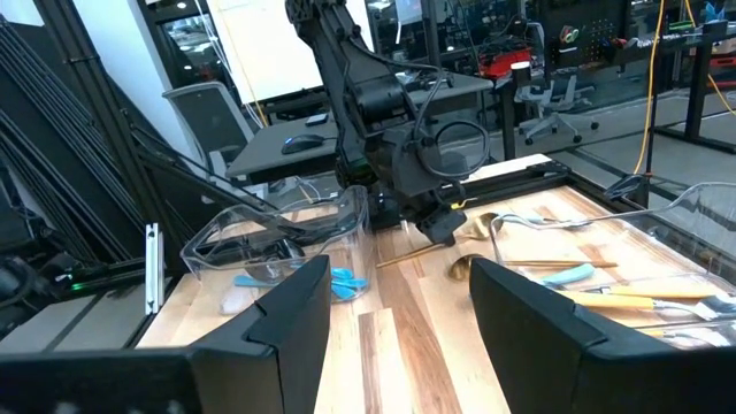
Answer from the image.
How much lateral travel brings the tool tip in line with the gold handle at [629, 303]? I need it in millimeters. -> right by 260
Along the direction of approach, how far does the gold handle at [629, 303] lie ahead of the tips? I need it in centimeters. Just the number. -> 23.6
